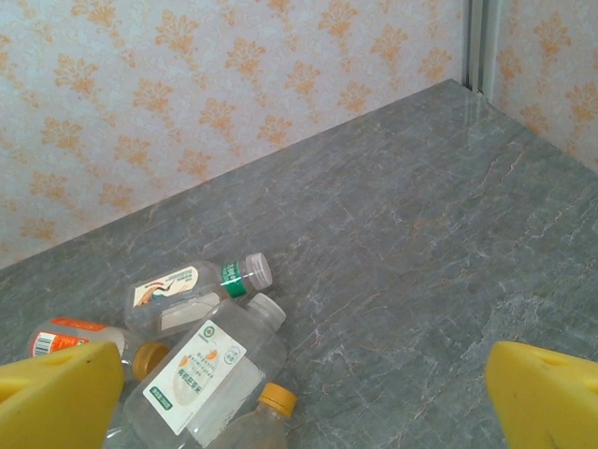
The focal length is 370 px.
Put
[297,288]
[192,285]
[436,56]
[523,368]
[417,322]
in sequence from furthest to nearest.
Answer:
[436,56]
[297,288]
[192,285]
[417,322]
[523,368]

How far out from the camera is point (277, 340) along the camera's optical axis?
0.346 metres

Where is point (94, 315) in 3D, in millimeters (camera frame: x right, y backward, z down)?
(-279, -485, 126)

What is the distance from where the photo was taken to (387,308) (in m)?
0.376

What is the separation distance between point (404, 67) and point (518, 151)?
229mm

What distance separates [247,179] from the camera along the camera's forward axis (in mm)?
592

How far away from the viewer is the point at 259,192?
0.561m

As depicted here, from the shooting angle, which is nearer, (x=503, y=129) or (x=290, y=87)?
(x=503, y=129)

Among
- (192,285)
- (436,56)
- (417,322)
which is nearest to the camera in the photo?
(417,322)

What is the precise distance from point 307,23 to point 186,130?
237 millimetres

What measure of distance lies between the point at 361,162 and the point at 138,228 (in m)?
0.367

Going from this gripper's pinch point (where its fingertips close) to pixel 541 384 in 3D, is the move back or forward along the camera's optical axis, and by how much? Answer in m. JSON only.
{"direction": "back", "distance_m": 0.019}

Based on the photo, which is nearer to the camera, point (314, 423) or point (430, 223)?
point (314, 423)

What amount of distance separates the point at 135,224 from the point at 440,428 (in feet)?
1.704

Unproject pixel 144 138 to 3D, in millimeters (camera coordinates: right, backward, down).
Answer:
(-242, -555, -126)

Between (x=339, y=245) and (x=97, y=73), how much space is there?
1.284 feet

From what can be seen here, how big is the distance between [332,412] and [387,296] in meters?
0.125

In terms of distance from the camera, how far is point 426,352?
0.336 m

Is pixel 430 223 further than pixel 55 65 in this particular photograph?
No

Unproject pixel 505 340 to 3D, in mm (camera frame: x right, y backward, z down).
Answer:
(182, -324, 106)

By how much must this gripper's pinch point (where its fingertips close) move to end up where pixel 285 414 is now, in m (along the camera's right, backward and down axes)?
(-0.015, -0.208, 0.125)

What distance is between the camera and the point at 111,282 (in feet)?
1.711

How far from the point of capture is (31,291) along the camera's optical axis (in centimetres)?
55.9

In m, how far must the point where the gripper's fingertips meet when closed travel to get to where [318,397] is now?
0.275

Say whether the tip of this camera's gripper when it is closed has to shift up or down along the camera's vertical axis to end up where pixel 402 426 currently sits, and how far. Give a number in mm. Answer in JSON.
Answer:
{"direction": "down", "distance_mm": 136}

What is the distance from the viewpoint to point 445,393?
310 millimetres

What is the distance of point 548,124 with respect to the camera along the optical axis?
512 millimetres
